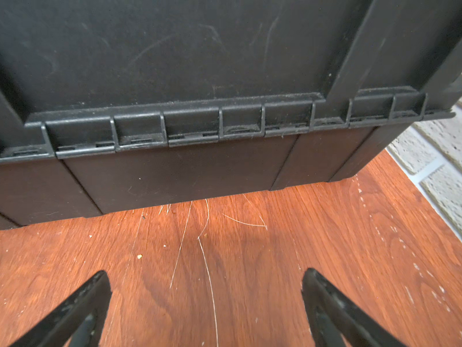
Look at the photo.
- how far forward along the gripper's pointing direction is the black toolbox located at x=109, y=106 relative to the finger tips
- Approx. 4.0 centimeters
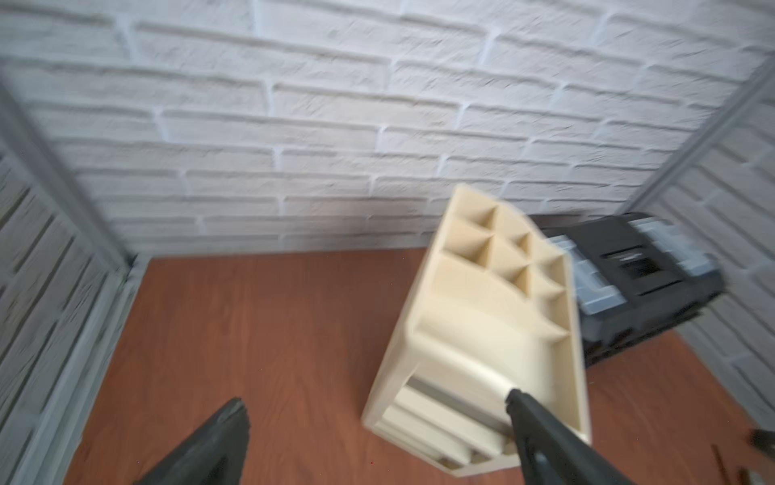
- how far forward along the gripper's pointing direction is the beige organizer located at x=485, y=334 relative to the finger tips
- Approx. 14.6 centimeters
